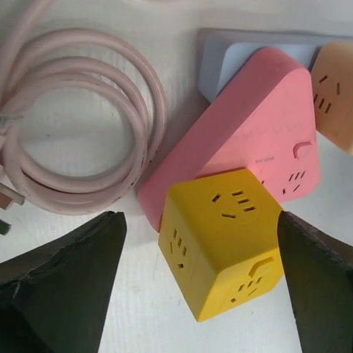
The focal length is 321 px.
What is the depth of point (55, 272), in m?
0.082
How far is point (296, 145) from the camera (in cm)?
21.7
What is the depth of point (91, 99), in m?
0.191
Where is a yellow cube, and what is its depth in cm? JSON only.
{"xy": [219, 257], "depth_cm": 15.5}
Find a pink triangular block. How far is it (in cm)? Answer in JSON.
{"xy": [246, 125], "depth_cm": 18.5}
